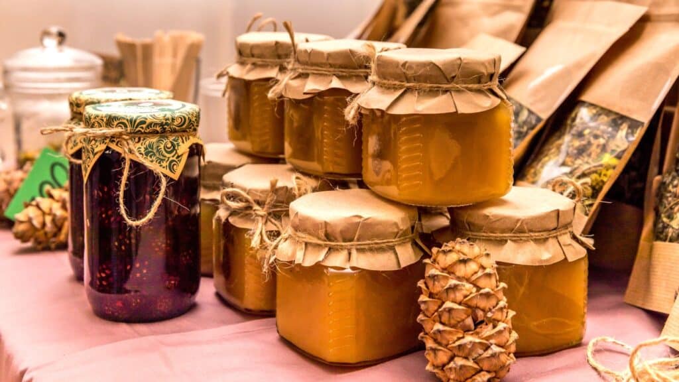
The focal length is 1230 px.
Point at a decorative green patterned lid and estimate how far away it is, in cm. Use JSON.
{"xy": [144, 117], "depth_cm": 73.1}
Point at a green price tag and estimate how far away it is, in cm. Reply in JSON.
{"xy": [40, 180], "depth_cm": 94.7}
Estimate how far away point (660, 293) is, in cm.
78.0
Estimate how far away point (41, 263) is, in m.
0.894
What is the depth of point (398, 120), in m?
0.693
